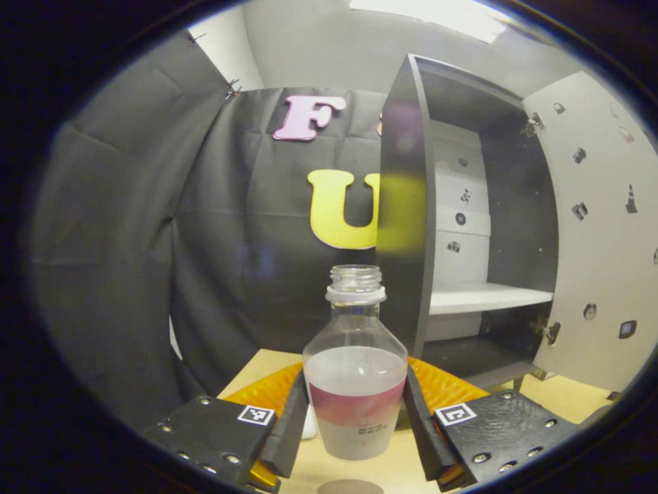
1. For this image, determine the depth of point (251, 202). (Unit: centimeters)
~74.8 cm
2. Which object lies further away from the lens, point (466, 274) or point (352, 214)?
point (352, 214)
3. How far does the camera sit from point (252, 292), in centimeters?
~72.0 cm
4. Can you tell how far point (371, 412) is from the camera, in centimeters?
~8.2 cm
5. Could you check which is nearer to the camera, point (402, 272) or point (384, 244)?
point (402, 272)
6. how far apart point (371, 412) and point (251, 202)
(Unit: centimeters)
~78.4 cm
